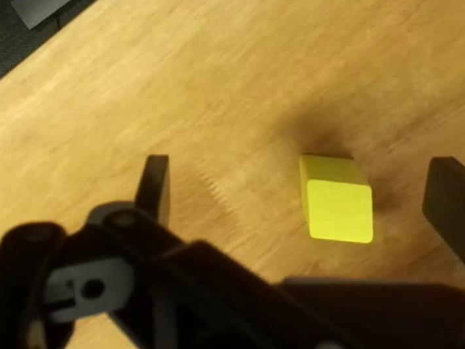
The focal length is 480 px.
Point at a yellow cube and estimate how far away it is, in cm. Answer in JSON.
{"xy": [336, 188], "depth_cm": 21.2}
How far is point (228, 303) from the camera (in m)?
0.081
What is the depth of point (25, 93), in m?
0.249
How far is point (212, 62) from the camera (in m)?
0.236
